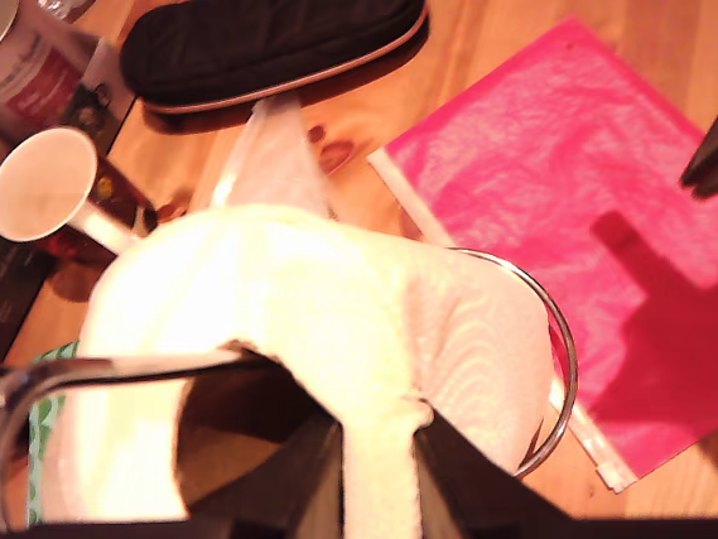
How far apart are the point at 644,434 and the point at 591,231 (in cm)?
11.9

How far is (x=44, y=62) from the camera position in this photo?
0.41 m

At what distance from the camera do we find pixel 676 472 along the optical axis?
0.957 ft

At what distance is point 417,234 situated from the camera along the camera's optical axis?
37.6 cm

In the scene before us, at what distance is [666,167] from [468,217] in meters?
0.12

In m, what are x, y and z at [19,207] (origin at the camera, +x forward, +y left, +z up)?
(0.375, 0.222, 0.040)

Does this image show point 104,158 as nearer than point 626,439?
No

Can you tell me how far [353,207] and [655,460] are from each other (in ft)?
0.77

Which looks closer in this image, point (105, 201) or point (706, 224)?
point (706, 224)

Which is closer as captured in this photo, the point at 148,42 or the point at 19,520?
the point at 19,520

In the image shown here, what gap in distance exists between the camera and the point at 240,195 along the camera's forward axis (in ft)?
1.39

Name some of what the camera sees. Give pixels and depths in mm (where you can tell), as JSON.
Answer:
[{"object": "wooden table", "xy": [651, 37], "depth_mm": 382}, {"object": "chrome ring", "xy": [573, 370]}, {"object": "pink sheet", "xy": [601, 229], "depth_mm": 345}, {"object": "roll", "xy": [322, 316]}]

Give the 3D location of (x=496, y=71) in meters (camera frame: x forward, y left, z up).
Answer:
(0.403, -0.096, 0.137)

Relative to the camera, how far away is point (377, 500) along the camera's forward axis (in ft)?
0.32

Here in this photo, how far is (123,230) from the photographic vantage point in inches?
14.72

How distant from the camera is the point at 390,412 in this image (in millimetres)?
98

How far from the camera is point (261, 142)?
17.09 inches

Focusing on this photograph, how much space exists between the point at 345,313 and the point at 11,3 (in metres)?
0.41
